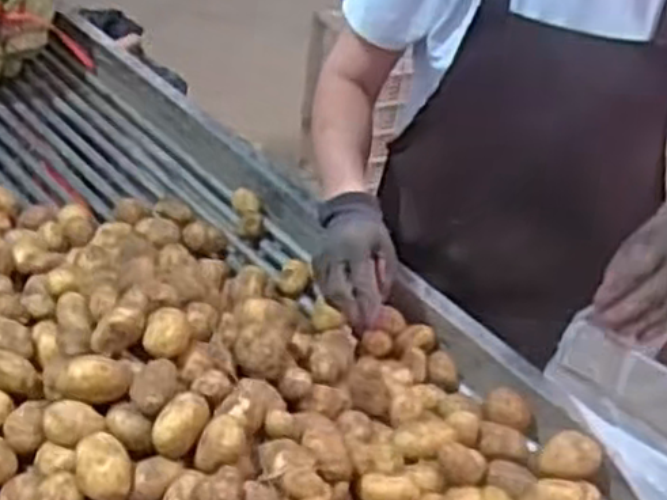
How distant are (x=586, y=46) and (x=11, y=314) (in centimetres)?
64.3

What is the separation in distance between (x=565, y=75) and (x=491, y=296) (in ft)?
0.87

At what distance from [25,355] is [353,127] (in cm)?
47.5

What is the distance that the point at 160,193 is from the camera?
4.408 ft

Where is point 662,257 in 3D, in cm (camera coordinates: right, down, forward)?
(29.9, 1.0, 95.2)

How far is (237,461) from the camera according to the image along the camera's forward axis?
30.81 inches

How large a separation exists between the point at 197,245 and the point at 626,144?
493 millimetres

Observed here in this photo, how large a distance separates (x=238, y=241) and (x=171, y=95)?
333mm

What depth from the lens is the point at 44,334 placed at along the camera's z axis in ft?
2.94

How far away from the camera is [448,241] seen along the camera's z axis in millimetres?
1198

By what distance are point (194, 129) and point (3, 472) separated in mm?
738

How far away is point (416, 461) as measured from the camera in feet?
2.98

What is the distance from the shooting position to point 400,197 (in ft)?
4.02

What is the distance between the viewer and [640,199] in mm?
1134

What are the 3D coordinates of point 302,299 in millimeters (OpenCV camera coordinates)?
(-38, 59, 1166)

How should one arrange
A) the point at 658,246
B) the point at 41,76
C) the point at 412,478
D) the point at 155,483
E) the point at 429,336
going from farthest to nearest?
the point at 41,76 → the point at 429,336 → the point at 658,246 → the point at 412,478 → the point at 155,483

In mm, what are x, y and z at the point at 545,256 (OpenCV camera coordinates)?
(238, 10, 1164)

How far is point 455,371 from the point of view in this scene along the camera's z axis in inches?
43.01

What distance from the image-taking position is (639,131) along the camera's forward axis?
1.10 metres

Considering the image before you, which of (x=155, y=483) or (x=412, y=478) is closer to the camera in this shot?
(x=155, y=483)

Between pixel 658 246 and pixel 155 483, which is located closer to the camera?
pixel 155 483

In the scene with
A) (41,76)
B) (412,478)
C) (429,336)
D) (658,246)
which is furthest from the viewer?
(41,76)

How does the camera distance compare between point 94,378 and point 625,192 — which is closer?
point 94,378
